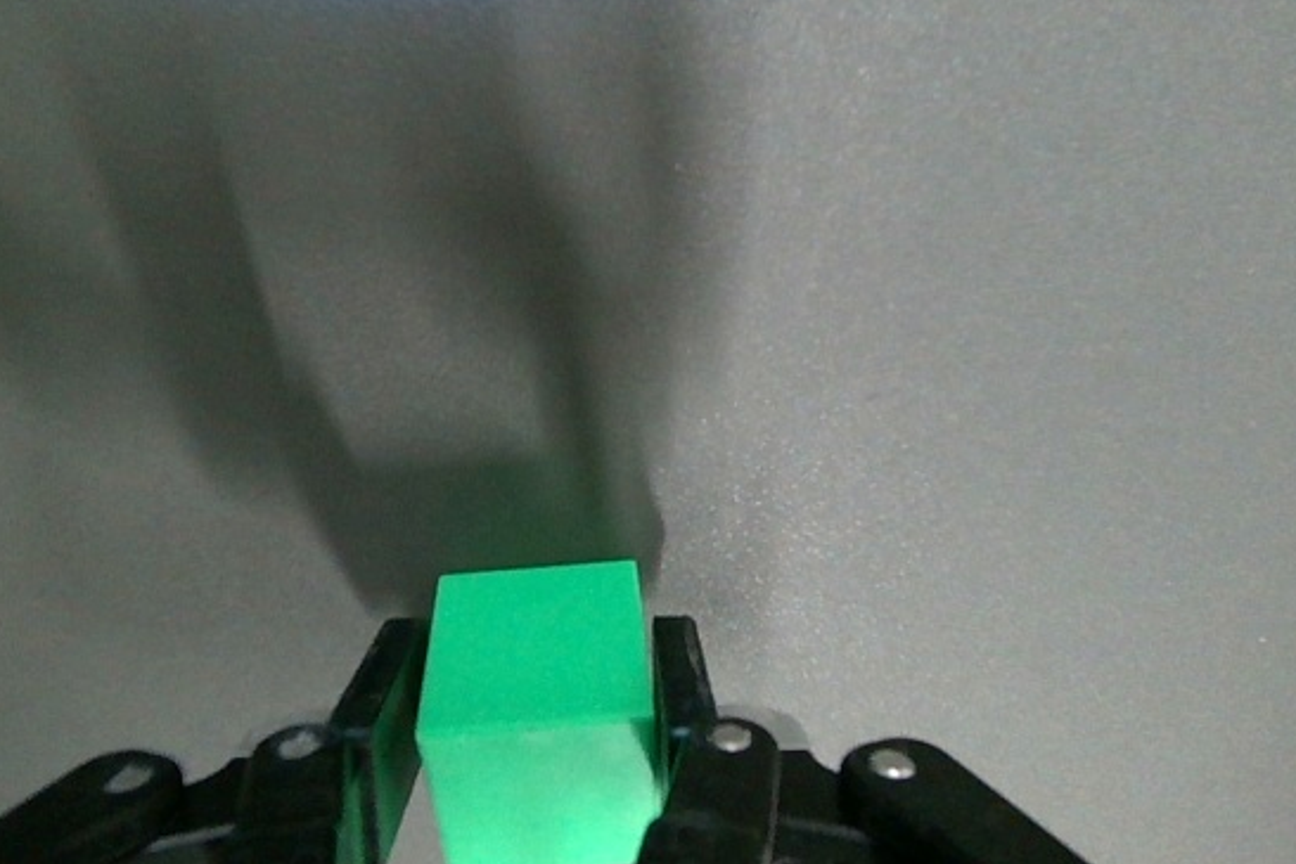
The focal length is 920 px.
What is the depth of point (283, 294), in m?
0.13
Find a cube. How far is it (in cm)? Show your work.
Location: (536, 716)
Opposite edges: (415, 732), (655, 709)
Size in the image = √((655 − 415)² + (732 − 709)²) = 241 px
True size ≈ 3.5 cm
Depth = focal length × true size / size in the image = 920 × 3.5 / 241 = 13.4 cm
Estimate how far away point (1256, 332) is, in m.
0.14
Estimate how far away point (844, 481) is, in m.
0.15
